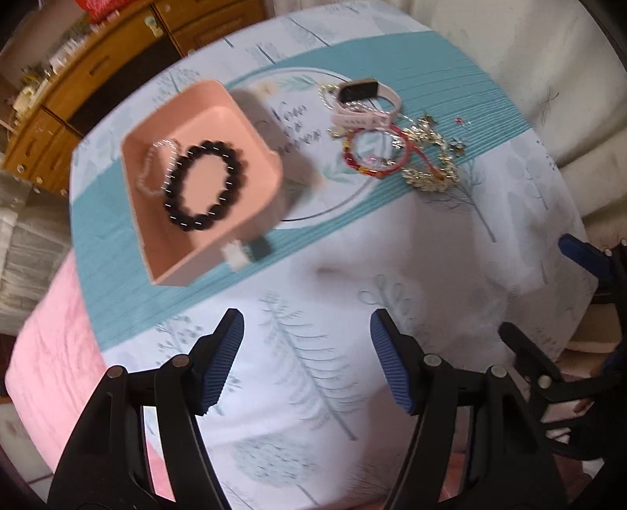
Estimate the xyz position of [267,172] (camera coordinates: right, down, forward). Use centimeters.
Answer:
(-4.2, -7.5, 21.0)

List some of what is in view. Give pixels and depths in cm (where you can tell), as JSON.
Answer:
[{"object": "black bead bracelet", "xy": [206, 186]}, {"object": "pink tray", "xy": [251, 128], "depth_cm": 17.0}, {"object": "bench", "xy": [473, 243], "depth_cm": 19.5}]

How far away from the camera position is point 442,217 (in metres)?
0.200

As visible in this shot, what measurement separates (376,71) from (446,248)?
0.224 metres

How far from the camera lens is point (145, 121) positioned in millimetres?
188

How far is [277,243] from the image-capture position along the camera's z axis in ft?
0.667

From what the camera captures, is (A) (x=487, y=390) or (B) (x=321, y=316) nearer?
(A) (x=487, y=390)

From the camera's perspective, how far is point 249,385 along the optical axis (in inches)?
7.39

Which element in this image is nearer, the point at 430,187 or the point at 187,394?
the point at 187,394

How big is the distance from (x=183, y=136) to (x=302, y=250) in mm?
190

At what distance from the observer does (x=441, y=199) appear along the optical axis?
0.663ft

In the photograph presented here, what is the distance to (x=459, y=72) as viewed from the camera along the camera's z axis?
226 millimetres

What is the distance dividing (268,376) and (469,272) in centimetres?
20.3

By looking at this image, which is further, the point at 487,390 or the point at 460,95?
the point at 460,95

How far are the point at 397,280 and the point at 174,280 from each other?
0.184 meters

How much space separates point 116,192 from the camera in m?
0.223

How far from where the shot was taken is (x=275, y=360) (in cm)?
19.0

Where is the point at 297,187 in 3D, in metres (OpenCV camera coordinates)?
(-0.014, -0.059, 0.210)
